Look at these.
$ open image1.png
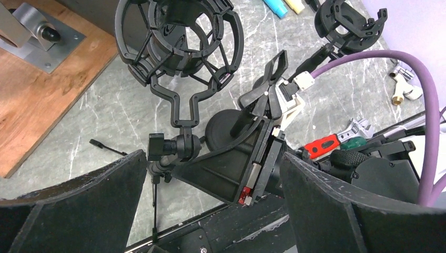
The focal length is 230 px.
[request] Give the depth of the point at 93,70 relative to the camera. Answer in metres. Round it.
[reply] 0.42
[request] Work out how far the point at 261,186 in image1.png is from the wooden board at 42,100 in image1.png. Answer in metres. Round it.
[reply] 0.39
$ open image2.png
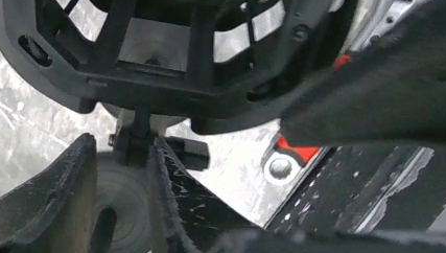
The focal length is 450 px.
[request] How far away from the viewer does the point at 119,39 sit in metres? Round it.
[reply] 0.14
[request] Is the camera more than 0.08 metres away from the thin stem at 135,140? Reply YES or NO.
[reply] YES
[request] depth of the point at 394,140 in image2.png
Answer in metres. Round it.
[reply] 0.11
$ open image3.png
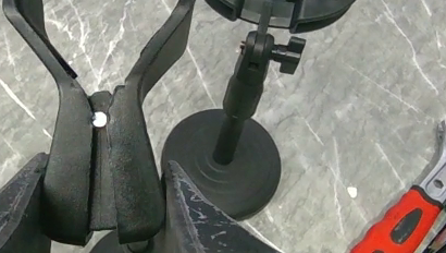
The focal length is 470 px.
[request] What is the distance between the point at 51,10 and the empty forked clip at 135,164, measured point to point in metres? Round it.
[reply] 0.45
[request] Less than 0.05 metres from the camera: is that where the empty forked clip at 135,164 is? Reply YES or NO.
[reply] NO
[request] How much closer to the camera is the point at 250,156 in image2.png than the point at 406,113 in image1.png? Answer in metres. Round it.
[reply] 0.22
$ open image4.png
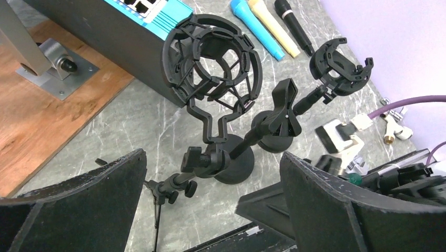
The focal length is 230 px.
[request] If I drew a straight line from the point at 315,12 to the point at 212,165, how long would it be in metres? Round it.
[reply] 0.93
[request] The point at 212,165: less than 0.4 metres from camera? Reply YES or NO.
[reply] YES
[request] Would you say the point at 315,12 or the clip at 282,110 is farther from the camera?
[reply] point at 315,12
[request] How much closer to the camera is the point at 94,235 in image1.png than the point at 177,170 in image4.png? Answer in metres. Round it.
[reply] 0.36
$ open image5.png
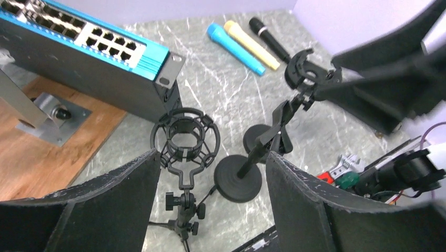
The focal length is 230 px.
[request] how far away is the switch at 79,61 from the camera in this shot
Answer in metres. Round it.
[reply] 0.29
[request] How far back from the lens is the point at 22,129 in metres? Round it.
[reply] 0.45
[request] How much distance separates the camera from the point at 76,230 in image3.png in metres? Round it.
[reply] 0.11
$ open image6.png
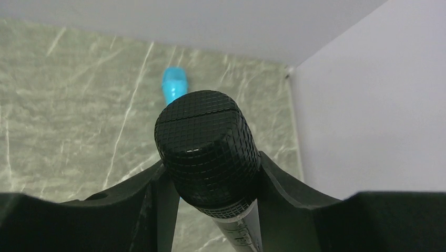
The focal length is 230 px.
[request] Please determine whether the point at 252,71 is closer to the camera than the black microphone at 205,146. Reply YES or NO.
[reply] NO
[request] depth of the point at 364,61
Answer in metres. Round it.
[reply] 0.43
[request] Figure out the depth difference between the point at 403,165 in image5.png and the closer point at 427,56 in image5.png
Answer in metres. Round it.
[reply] 0.33
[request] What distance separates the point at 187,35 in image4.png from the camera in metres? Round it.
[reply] 0.19
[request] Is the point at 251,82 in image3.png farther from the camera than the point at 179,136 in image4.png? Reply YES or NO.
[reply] NO
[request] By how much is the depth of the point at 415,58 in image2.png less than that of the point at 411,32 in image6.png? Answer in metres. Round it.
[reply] 0.27
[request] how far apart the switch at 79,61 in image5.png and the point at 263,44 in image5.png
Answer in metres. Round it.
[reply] 0.66
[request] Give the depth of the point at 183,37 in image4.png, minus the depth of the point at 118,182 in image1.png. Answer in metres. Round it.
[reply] 0.09
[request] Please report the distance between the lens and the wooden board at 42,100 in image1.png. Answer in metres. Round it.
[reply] 0.38
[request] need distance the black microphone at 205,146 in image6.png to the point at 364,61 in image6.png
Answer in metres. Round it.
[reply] 0.45
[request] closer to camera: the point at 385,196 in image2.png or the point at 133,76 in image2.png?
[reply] point at 133,76 in image2.png
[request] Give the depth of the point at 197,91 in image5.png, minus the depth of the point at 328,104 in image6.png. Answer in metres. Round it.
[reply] 0.12
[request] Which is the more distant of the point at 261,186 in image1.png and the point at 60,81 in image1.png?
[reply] point at 60,81 in image1.png
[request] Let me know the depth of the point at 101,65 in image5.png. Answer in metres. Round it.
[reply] 0.27
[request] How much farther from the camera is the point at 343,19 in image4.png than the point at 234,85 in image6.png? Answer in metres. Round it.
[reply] 0.38
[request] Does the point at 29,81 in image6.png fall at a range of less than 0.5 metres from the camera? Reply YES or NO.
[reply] YES
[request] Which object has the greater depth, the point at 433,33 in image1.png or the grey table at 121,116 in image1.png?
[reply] point at 433,33 in image1.png
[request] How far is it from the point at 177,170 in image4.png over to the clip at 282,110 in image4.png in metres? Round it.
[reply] 0.25
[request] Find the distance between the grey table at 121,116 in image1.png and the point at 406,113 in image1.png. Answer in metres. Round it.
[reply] 0.76
